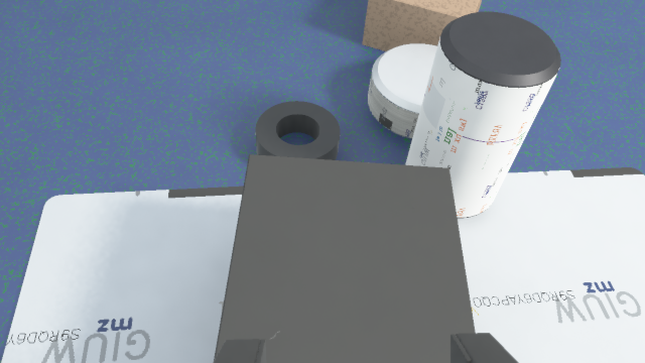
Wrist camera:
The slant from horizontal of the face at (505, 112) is 90°.
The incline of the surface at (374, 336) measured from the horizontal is 0°.
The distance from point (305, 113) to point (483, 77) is 15.5 centimetres.
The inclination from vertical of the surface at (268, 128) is 90°.
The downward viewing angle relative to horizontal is 50°.
